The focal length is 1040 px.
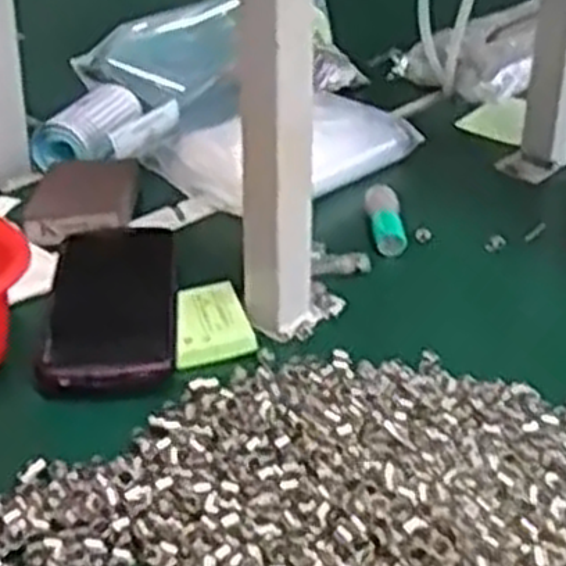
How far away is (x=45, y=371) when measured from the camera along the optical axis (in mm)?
596

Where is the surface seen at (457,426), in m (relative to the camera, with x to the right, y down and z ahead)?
(0.092, 0.075, 0.558)

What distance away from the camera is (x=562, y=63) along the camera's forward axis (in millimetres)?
817

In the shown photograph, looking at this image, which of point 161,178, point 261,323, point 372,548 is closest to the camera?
point 372,548

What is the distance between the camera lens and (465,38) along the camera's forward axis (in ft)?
3.218

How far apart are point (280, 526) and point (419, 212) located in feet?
1.686

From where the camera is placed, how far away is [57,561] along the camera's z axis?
488 mm

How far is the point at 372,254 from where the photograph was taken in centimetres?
73.6

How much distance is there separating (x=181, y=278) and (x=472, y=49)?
0.439m

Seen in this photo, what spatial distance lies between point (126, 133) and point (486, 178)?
0.329 metres

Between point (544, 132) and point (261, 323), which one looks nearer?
point (261, 323)

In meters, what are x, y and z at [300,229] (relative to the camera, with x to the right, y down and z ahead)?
(0.010, -0.032, 0.621)

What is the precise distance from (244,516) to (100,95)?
0.501 metres

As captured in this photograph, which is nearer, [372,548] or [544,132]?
[372,548]

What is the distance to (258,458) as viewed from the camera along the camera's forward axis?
20.93 inches

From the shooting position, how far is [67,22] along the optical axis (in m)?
1.756

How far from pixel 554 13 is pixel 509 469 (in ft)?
1.369

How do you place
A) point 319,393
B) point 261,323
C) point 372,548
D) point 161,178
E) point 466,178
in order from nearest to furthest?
point 372,548, point 319,393, point 261,323, point 161,178, point 466,178

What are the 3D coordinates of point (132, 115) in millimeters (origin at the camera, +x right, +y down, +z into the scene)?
(-127, -141, 865)

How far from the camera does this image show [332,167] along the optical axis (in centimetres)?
79.8

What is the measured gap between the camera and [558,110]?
0.839 metres

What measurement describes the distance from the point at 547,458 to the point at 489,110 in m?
0.505

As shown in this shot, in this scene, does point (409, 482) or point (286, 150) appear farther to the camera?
point (286, 150)
